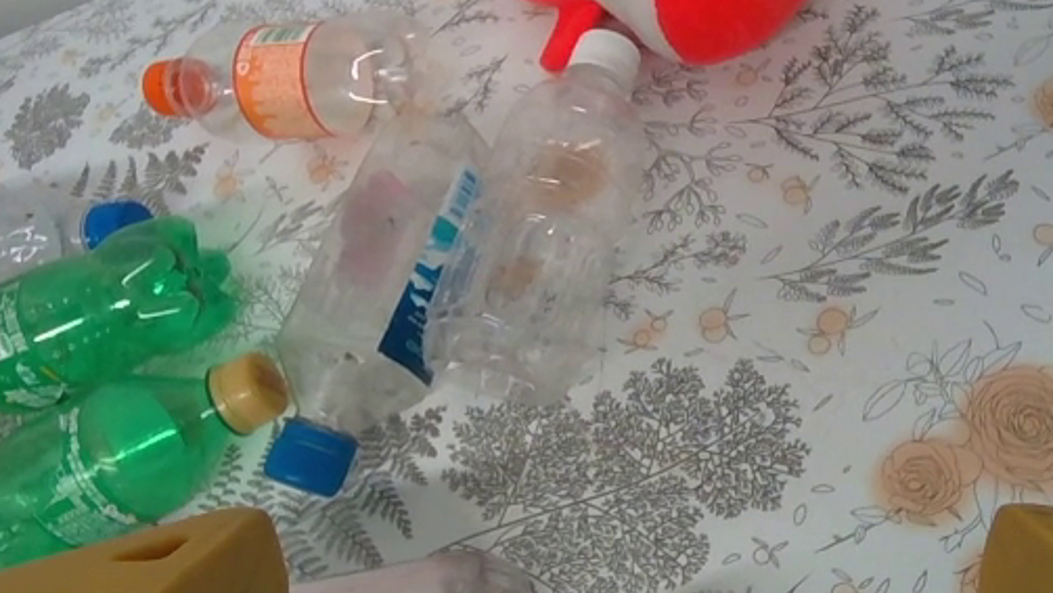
### Looking at the white-capped bottle seen at 511,332 and the blue cap seen at 312,457, which would measure shorter in length if you took a ruler to it?
[1] the blue cap
[2] the white-capped bottle
1

### Imagine someone sliding the blue cap seen at 312,457 over to the white-capped bottle seen at 511,332. Right or left, in the image?
[1] left
[2] right
2

### If the blue-capped bottle seen at 354,332 is your reference, is the blue cap seen at 312,457 up or down in this image?
[1] down
[2] up
1

### Does the blue-capped bottle seen at 354,332 have to shift right or left so it's in the horizontal middle of the photo?
[1] right
[2] left
1

